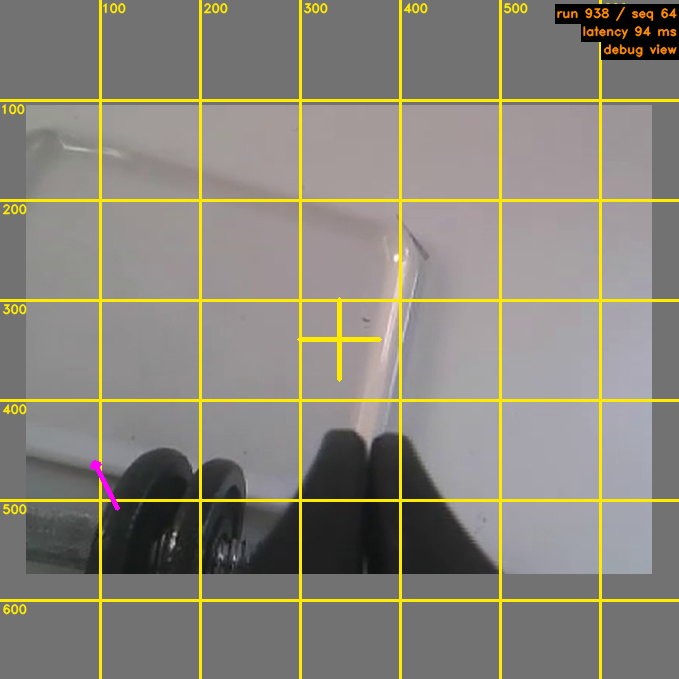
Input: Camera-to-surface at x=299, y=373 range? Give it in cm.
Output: I'd estimate 49.3 cm.
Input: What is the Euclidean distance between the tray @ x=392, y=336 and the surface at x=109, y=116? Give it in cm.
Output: Roughly 26.2 cm.
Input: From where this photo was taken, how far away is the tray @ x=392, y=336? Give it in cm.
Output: The camera is 51.0 cm from the tray @ x=392, y=336.
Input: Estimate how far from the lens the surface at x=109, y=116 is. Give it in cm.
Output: 56.0 cm from the camera.
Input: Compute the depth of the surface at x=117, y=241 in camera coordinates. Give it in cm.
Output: 51.8 cm or so.
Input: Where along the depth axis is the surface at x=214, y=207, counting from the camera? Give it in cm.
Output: I'd say 53.7 cm.
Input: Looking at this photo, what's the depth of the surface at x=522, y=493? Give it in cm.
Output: I'd say 47.8 cm.
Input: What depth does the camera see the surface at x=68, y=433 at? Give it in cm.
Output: The camera is 46.1 cm from the surface at x=68, y=433.
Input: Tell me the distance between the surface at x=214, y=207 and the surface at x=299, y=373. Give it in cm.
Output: It comes to 13.8 cm.
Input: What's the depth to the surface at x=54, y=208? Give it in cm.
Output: Somewhere near 52.3 cm.
